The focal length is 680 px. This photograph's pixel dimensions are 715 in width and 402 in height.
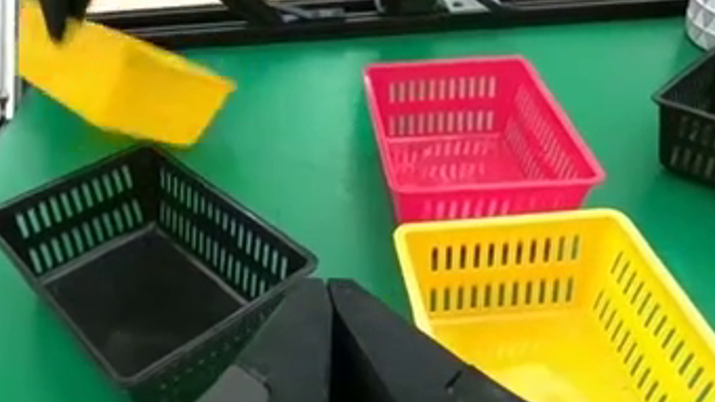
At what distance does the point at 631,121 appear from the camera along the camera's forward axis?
1.693ft

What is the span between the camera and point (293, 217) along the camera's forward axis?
0.424 m

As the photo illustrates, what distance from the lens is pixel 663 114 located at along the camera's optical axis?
44.1 centimetres

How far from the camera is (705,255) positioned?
1.323 ft

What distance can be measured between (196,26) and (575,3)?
34.7cm

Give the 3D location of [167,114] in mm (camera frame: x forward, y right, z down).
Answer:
(443, -128, -58)

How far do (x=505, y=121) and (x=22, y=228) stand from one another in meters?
0.321

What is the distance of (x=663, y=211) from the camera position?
433 mm

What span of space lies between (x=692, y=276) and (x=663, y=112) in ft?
0.348

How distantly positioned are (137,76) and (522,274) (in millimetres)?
257

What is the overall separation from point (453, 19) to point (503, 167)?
223mm

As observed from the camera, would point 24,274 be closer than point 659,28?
Yes

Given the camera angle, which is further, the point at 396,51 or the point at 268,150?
the point at 396,51

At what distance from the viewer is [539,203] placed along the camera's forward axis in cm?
36.9

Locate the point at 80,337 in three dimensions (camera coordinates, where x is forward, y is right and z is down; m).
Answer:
(0.275, -0.117, 0.058)

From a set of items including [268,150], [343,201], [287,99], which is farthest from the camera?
[287,99]

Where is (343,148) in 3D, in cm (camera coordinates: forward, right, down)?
(48.5, -1.2, -3.7)

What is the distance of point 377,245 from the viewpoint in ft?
1.331

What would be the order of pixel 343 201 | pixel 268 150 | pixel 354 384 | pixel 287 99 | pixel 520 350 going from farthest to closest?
pixel 287 99 → pixel 268 150 → pixel 343 201 → pixel 520 350 → pixel 354 384

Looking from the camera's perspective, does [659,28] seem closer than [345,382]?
No

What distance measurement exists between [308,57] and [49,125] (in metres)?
0.227

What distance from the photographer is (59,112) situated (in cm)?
52.8

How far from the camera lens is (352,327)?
3.43 inches
